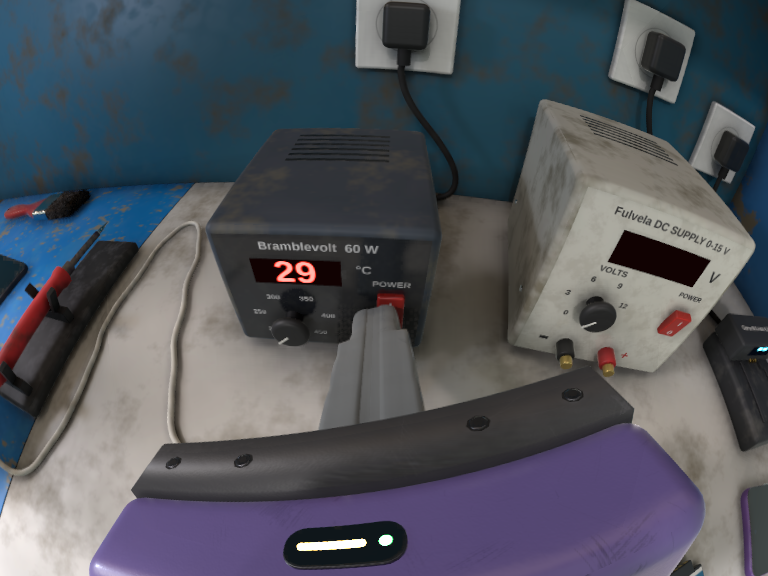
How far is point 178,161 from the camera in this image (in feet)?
1.135

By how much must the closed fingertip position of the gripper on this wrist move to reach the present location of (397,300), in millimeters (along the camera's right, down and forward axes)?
(9, -15, -6)

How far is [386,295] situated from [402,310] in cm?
1.2

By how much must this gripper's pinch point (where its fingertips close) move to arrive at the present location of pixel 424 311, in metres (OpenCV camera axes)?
(0.025, -0.008, 0.007)

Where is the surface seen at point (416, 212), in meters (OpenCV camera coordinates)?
(0.015, -0.036, 0.163)

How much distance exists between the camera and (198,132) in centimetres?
32.0

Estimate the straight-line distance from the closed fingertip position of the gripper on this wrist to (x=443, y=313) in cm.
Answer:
7.5

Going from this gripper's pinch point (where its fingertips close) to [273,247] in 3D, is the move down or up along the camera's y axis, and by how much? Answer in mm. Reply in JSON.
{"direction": "up", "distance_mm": 40}

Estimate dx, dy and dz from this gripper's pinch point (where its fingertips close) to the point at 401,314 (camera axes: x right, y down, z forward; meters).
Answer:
(0.012, -0.007, 0.000)

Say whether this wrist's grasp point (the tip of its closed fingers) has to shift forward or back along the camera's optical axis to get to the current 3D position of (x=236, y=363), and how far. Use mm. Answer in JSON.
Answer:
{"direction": "forward", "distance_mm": 24}

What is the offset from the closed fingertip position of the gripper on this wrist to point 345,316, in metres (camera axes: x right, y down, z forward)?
(-0.019, -0.005, 0.010)

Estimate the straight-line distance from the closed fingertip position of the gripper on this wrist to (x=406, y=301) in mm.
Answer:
20

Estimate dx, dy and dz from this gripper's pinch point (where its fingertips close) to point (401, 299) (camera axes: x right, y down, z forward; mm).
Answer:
(11, -15, -6)

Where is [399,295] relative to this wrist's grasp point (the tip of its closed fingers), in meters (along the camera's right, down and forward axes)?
(0.010, -0.017, -0.005)

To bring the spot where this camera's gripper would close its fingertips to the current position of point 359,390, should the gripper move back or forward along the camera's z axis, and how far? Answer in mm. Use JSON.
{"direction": "back", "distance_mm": 79}

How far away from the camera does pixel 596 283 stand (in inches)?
6.56

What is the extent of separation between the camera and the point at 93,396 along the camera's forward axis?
0.581ft

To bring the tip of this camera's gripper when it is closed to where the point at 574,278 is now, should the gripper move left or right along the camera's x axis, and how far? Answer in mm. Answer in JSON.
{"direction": "right", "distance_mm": 104}
